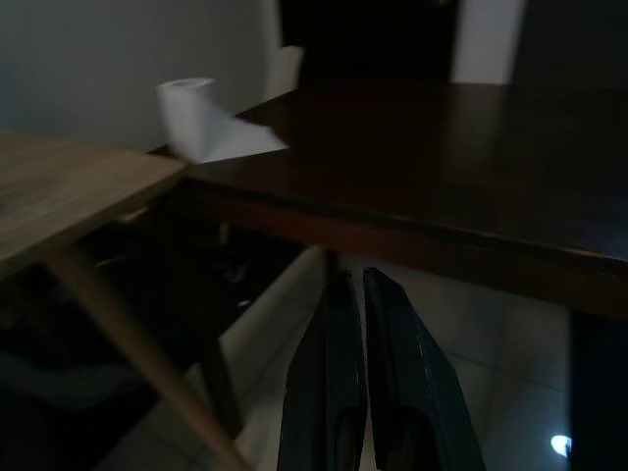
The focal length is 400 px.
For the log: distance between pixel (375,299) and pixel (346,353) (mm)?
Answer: 18mm or so.
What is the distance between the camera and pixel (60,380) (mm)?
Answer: Approximately 948mm.
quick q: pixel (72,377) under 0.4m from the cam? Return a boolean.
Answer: False
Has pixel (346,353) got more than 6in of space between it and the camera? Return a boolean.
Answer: False
